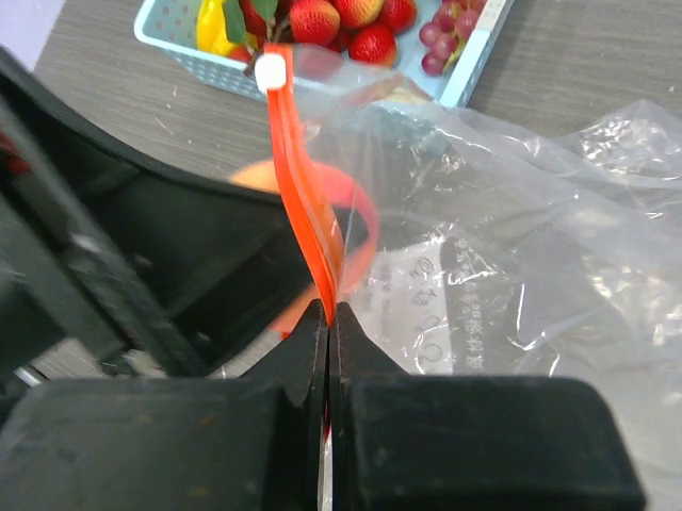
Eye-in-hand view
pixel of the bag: 501,234
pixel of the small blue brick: not in this picture
